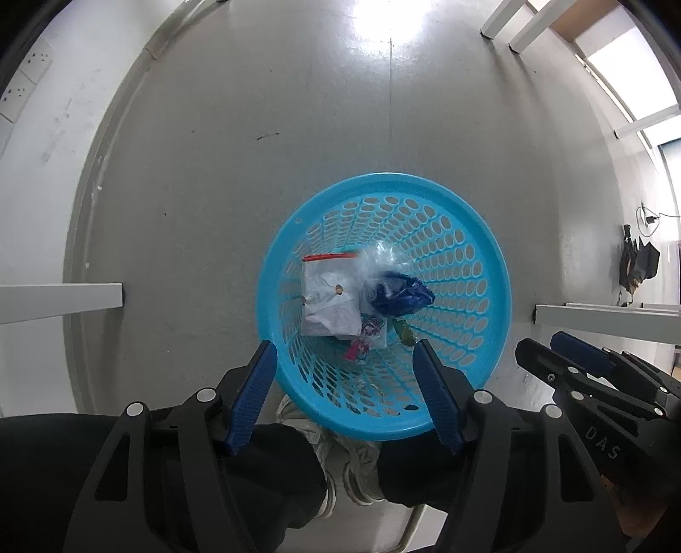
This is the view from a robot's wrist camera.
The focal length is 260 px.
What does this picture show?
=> A wide-angle view from above shows a basket with some plastic wrapping and other items in it, with a person's shoes beside it and black gripper parts in front.
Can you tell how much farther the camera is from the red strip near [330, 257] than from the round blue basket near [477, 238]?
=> 8.8 cm
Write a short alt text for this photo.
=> A plastic basket holding a few bits of packaging stands on the floor between gripper fingers.
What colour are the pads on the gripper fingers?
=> Dark blue
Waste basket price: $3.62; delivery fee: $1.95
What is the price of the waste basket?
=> The waste basket costs $3.62.
